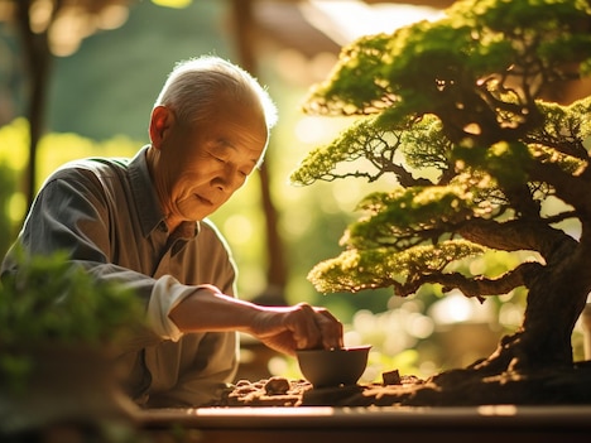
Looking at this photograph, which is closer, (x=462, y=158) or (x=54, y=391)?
(x=54, y=391)

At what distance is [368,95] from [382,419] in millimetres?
582

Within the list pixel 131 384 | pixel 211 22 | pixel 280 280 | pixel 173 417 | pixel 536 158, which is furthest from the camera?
pixel 211 22

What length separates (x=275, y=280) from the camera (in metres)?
6.44

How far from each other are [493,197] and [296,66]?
552 cm

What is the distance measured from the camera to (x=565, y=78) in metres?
1.68

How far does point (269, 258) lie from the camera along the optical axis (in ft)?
21.3

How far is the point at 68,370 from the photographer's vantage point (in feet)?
3.82

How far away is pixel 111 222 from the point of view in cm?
205

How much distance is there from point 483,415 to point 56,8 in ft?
17.0

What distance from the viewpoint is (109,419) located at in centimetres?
116

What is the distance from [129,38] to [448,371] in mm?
18164

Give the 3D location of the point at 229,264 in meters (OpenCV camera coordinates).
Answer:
(-0.17, 0.11, 2.47)

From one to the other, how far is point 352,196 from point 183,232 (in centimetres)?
1127

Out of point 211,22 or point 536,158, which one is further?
point 211,22

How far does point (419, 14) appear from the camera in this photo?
197 inches

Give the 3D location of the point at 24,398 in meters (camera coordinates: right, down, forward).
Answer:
(-0.33, 0.21, 1.14)

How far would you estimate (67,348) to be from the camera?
1169 millimetres

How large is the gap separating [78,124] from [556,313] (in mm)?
17829

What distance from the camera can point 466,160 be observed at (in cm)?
163

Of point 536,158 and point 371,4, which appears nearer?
point 536,158

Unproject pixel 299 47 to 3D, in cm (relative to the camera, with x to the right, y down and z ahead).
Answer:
(3, -132, 715)

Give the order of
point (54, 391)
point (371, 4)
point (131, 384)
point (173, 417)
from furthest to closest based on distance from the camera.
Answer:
point (371, 4), point (131, 384), point (173, 417), point (54, 391)
